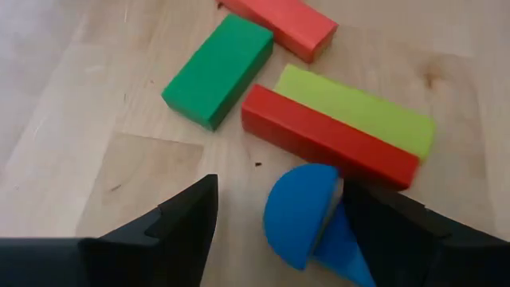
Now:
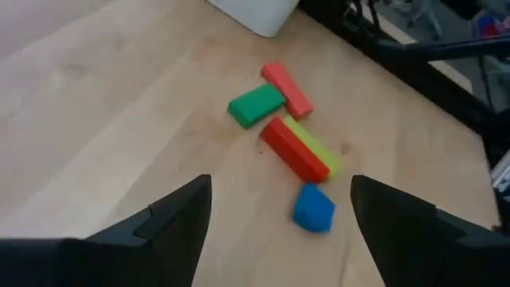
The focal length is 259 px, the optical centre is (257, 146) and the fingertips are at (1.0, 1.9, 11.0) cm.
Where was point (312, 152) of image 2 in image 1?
[362, 131]
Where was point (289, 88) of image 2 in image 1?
[277, 6]
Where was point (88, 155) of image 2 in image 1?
out of view
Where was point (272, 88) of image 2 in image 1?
[240, 20]
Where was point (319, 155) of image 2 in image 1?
[381, 132]
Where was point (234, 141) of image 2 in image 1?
[201, 159]
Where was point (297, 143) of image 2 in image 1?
[320, 124]
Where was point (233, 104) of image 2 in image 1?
[170, 98]
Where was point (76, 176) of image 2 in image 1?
out of view
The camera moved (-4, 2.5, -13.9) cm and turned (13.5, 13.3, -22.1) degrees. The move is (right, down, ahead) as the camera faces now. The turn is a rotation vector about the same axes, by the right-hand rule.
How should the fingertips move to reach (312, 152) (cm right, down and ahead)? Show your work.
In image 1: (362, 131)
Lens distortion: small
Corrected for the turn = (362, 131) rotated by (-13.5, -13.3, 22.1) degrees = (287, 219)
Disparity in y = 219 − 152 = 67 px
Pixels from centre = 219 − 146 = 73 px
Depth = (focal length × move down − pixels from centre × move ahead) / disparity = (259 × 2.5 − 73 × (-13.9)) / 67 = (647.5 − (-1014.7)) / 67 = 1662.2 / 67 = 24.8 cm
Right of the camera = (x − centre x) × depth / focal length = (312 − 257) × 24.8 / 259 = 5.3 cm
Down from the camera = (y − centre y) × depth / focal length = (152 − 146) × 24.8 / 259 = 0.6 cm
Offset = (right, down, depth) − fingertips = (5.3, 0.6, 24.8) − (1.0, 1.9, 11.0) = (4.3, -1.3, 13.8) cm
Would the fingertips close on that exact spot? no
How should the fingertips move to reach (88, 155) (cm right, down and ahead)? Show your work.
In image 1: out of view, so can't triangulate
Depth by eye ≈ 19.3 cm
Right of the camera = (x − centre x) × depth / focal length = (88 − 257) × 19.3 / 259 = -12.6 cm
Down from the camera = (y − centre y) × depth / focal length = (155 − 146) × 19.3 / 259 = 0.7 cm
Offset = (right, down, depth) − fingertips = (-12.6, 0.7, 19.3) − (1.0, 1.9, 11.0) = (-13.6, -1.2, 8.3) cm
Would the fingertips close on that exact spot? no
